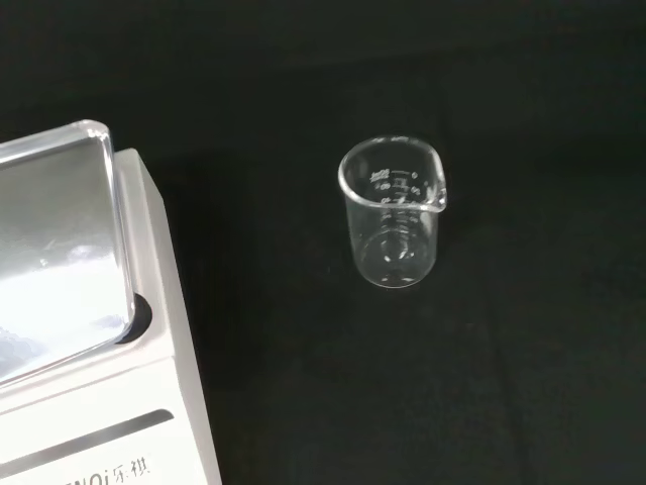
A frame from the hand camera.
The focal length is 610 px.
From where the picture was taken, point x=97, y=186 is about 33.7 centimetres away.
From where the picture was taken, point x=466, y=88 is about 46.5 centimetres away.
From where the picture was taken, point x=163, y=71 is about 51.7 centimetres away.
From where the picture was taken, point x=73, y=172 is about 34.6 centimetres away.
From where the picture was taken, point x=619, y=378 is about 31.8 centimetres away.
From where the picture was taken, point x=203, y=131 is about 46.6 centimetres away.
